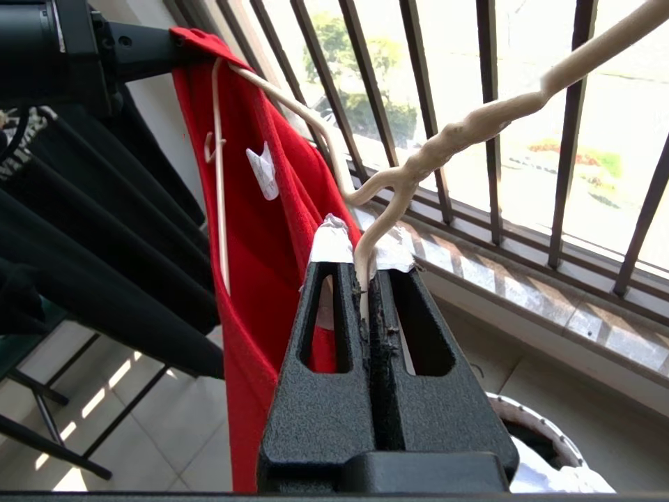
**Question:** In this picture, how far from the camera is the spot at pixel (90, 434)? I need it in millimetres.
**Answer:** 1575 millimetres

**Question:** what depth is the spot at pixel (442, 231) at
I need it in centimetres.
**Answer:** 110.3 centimetres

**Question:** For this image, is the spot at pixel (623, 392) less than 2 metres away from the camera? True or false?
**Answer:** True

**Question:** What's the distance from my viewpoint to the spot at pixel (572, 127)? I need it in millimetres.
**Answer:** 669 millimetres

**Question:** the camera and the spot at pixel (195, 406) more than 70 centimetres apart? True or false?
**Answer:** True

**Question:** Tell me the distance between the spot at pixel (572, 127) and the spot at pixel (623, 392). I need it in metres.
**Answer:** 0.642 metres

